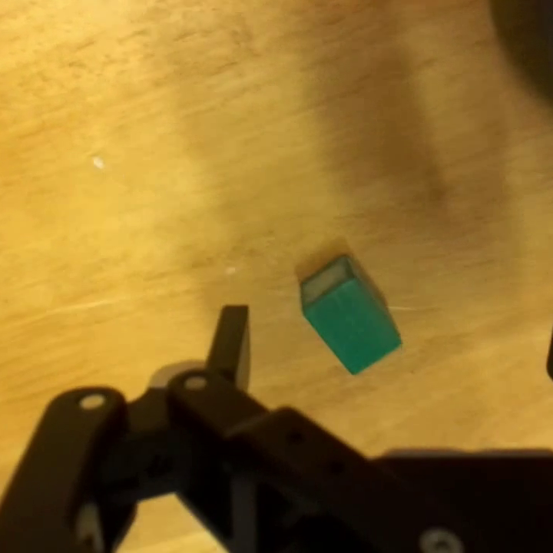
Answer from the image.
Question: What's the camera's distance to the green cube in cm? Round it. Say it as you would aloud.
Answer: twenty-four centimetres

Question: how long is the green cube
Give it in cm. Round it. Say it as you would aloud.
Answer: five centimetres

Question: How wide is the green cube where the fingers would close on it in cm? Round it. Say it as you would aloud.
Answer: three centimetres

